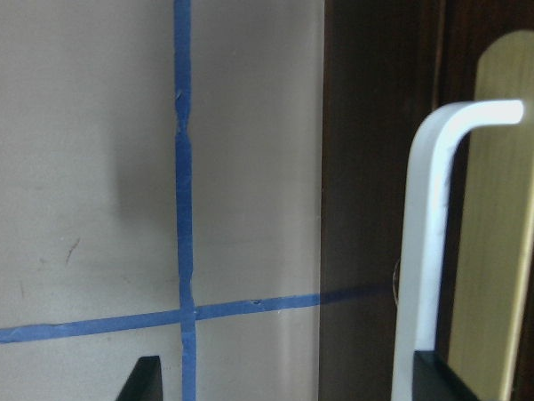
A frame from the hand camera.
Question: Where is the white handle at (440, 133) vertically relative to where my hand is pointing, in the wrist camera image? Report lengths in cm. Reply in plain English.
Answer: Moving 8.6 cm up aligns it.

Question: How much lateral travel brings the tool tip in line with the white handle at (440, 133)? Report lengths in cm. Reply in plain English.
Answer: Roughly 5.0 cm to the right for the white handle at (440, 133).

